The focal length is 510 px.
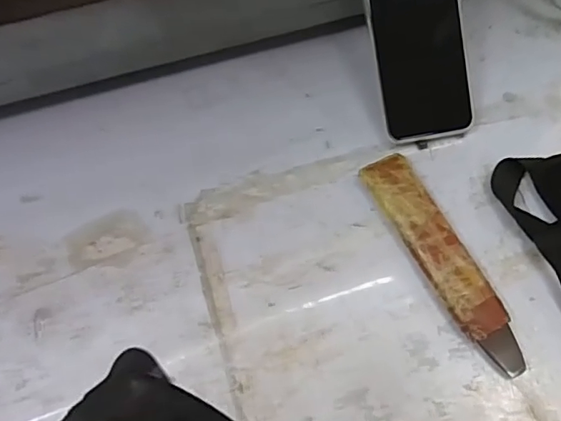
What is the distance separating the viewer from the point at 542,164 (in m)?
0.37

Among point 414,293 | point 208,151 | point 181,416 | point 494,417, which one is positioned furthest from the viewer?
point 208,151

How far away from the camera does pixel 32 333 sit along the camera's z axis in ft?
1.30

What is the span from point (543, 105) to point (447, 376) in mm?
253

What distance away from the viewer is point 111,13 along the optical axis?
0.42 m

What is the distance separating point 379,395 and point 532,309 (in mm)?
128

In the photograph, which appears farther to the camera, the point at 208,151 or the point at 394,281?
the point at 208,151

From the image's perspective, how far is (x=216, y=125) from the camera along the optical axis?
0.46 metres

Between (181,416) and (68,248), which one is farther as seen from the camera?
(68,248)

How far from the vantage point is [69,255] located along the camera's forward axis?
42.4 centimetres

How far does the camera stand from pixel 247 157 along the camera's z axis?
44.3cm

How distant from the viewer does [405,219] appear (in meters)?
0.37

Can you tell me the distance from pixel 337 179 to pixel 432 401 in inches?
7.33

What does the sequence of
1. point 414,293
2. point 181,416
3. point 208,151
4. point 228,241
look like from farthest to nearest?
point 208,151 → point 228,241 → point 414,293 → point 181,416

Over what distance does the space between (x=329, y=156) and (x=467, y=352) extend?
0.19 m

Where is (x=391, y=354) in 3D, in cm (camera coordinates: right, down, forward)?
(7.8, 10.2, 34.9)

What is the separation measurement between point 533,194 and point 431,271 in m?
0.11

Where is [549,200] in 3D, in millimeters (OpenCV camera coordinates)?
(208, -8, 368)

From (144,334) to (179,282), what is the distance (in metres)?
0.04

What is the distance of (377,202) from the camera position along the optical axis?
1.274ft

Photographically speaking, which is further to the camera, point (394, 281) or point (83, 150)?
point (83, 150)

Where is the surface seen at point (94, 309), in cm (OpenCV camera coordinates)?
(-13.1, 7.4, 40.0)

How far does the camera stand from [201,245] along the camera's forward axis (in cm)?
40.9
